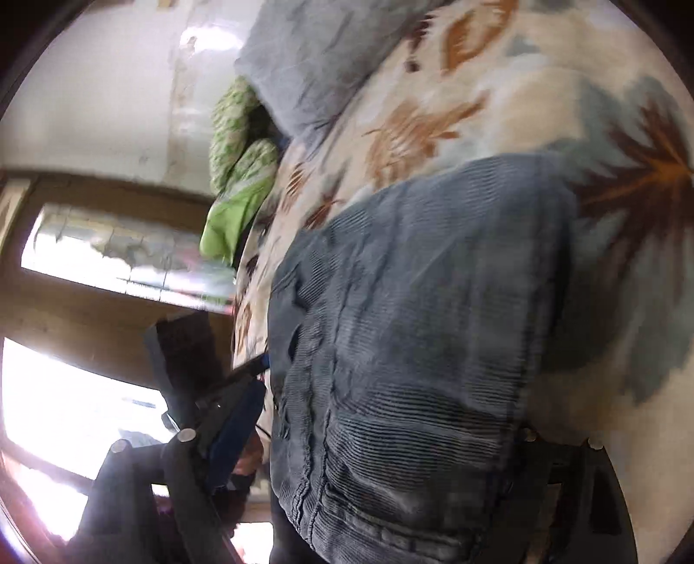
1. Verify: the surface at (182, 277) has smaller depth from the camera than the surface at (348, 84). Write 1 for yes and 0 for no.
0
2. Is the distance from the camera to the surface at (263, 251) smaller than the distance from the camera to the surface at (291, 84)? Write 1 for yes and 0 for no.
0
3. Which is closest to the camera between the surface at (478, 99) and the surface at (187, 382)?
Between the surface at (478, 99) and the surface at (187, 382), the lens is nearest to the surface at (478, 99).
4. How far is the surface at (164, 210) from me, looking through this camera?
Seen from the camera, the surface at (164, 210) lies at a depth of 1.039 m.
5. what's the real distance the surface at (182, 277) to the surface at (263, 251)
Measured in 3D, the distance from the surface at (182, 277) to the surface at (263, 251) is 0.690 m.
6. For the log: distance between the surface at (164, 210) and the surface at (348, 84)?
Going straight from the surface at (164, 210) to the surface at (348, 84) covers 1.177 m.
